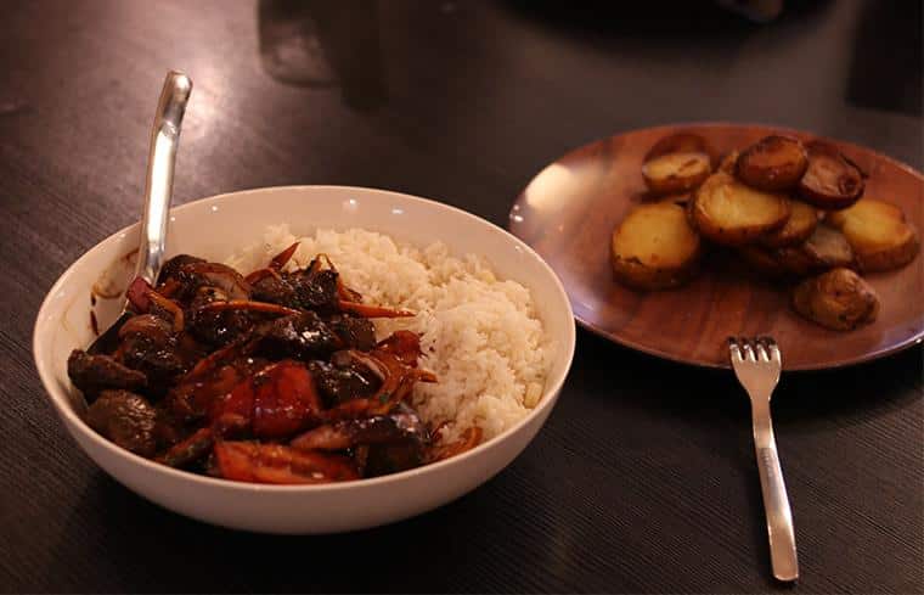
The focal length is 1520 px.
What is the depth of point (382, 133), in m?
0.88
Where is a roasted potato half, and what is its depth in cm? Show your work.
Pixel: (801, 256)
Endpoints: (748, 263), (850, 248)
Size in the image = sqrt((850 - 748)**2 + (263 - 248)**2) = 103 px
Physical size ~ 4.9 cm
Depth = focal length * physical size / size in the image = 1520 * 4.9 / 103 = 72.3 cm
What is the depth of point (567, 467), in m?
0.62
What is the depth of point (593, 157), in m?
0.82
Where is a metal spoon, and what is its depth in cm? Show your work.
Pixel: (156, 195)
Endpoints: (110, 351), (180, 73)
Size in the image = sqrt((180 - 110)**2 + (351 - 73)**2) = 287 px
Physical size ~ 12.3 cm
Depth = focal length * physical size / size in the image = 1520 * 12.3 / 287 = 65.1 cm
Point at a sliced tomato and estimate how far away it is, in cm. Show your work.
Pixel: (280, 464)
Endpoints: (215, 458), (358, 472)
Size in the image = sqrt((358 - 215)**2 + (472 - 458)**2) = 144 px
Physical size ~ 5.1 cm
Depth = focal length * physical size / size in the image = 1520 * 5.1 / 144 = 53.8 cm
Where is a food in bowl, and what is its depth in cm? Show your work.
Pixel: (316, 361)
Endpoints: (72, 380), (550, 343)
Size in the image = sqrt((550 - 72)**2 + (380 - 343)**2) = 479 px
Physical size ~ 18.7 cm
Depth = focal length * physical size / size in the image = 1520 * 18.7 / 479 = 59.3 cm
